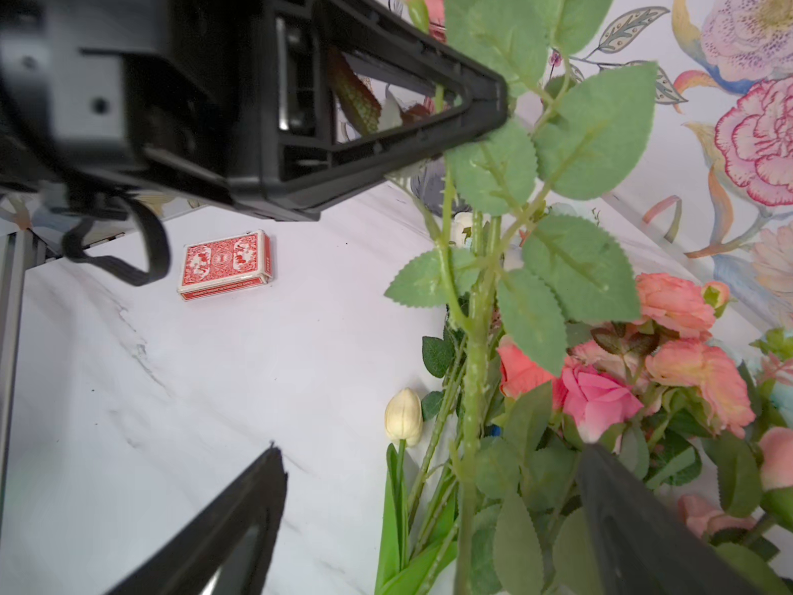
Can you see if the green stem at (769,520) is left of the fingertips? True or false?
False.

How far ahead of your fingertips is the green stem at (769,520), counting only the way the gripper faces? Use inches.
About 3.1 in.

